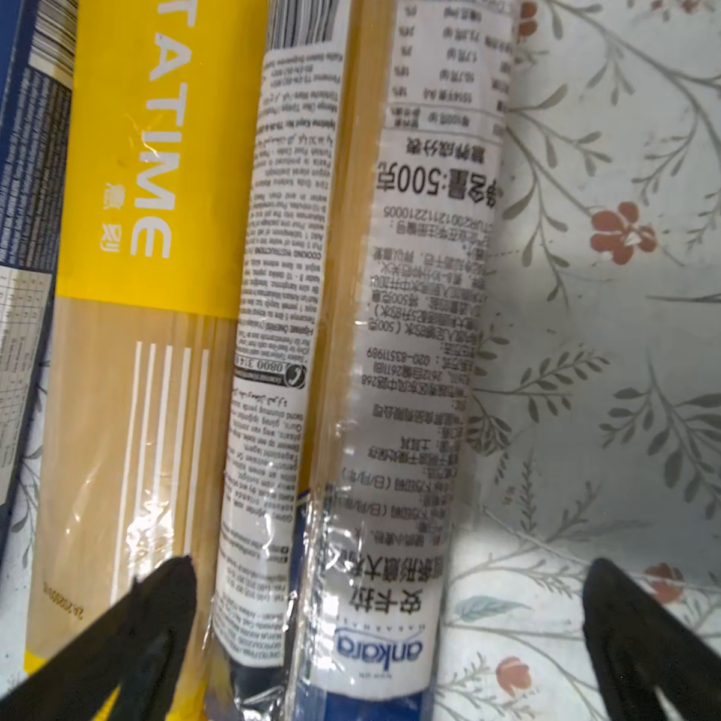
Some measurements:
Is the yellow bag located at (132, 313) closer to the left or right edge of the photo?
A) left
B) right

A) left

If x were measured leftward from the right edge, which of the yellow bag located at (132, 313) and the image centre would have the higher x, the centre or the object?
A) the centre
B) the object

B) the object

